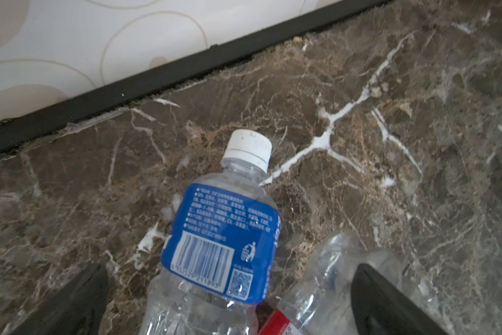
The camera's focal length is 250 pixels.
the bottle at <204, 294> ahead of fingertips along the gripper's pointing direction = 0.02 meters
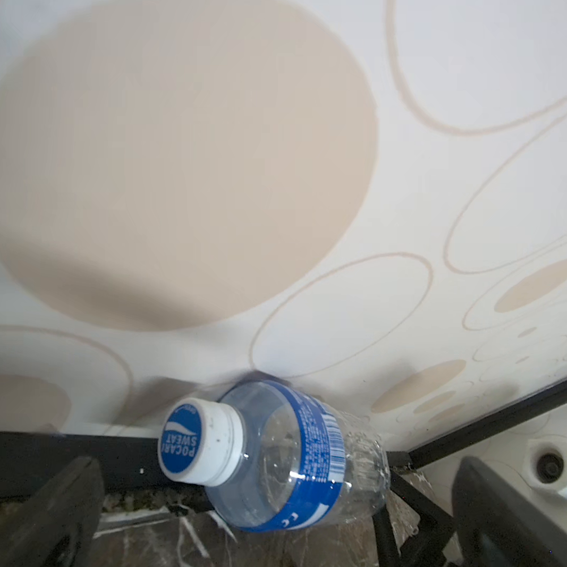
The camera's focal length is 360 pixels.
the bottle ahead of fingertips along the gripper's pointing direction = 0.04 meters
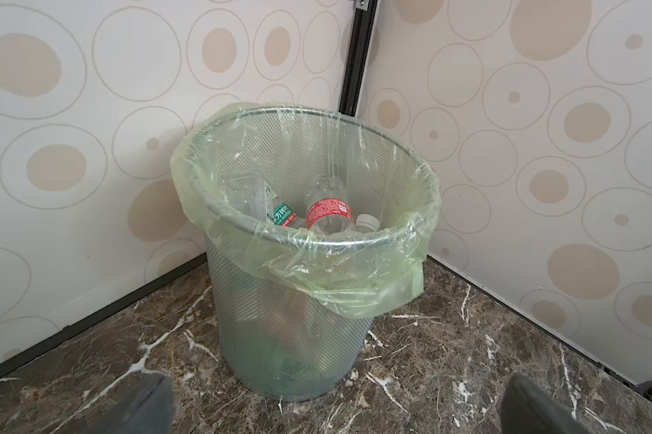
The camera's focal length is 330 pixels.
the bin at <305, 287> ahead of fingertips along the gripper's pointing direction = 0.16 meters
